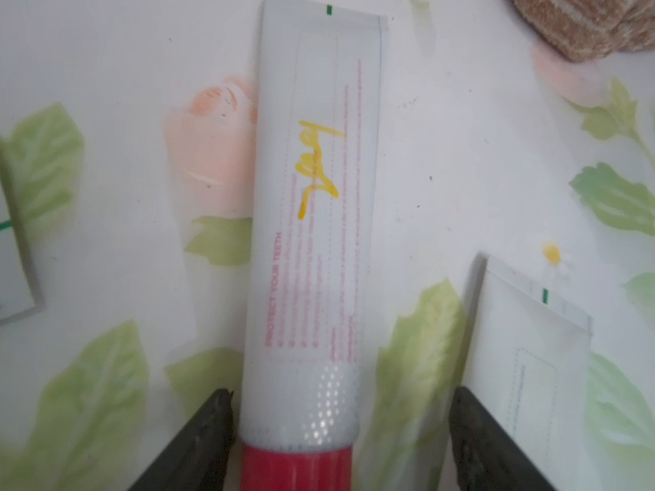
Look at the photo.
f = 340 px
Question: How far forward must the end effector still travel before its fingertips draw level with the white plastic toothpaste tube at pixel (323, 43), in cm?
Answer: About 7.2 centimeters.

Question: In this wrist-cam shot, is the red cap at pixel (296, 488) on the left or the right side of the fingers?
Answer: Left, as far as I can tell.

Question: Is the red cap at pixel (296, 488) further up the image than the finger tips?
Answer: No.

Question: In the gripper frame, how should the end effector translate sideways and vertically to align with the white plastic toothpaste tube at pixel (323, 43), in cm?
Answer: It's 0.9 centimeters to the left and 8.7 centimeters up.

